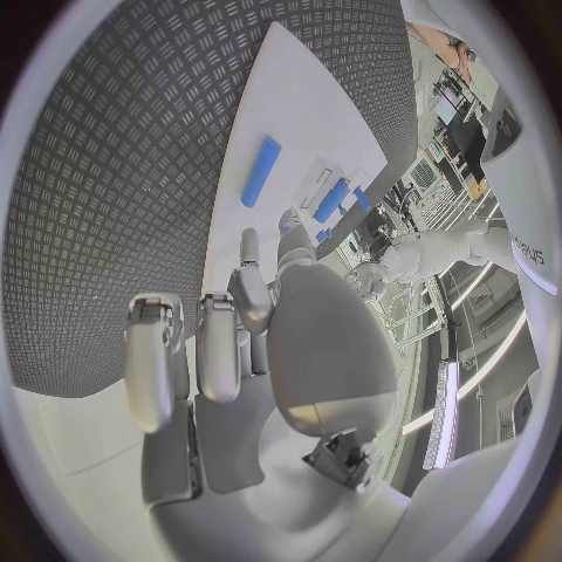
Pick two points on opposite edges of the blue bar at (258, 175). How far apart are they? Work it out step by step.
Physical size ≈ 5.0 cm
Edges: (246, 206), (273, 139)
Size in the image = √((273 − 246)² + (206 − 139)²) = 72 px
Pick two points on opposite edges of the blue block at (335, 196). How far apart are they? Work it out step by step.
Physical size ≈ 6.6 cm
Edges: (316, 220), (347, 182)
Size in the image = √((347 − 316)² + (220 − 182)²) = 49 px
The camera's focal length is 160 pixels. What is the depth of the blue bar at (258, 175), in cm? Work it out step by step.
Distance from the camera = focal length × physical size ÷ size in the image = 160 × 5.0 ÷ 72 = 11.1 cm
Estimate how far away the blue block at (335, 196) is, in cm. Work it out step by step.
Distance from the camera = focal length × physical size ÷ size in the image = 160 × 6.6 ÷ 49 = 21.6 cm
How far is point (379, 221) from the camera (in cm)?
151.9
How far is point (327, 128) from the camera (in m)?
0.12
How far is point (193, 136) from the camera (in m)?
0.08
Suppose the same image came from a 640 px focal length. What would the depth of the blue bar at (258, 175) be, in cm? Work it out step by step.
Distance from the camera = focal length × physical size ÷ size in the image = 640 × 5.0 ÷ 72 = 44.4 cm
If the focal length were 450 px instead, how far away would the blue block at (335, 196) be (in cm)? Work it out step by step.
Distance from the camera = focal length × physical size ÷ size in the image = 450 × 6.6 ÷ 49 = 60.6 cm
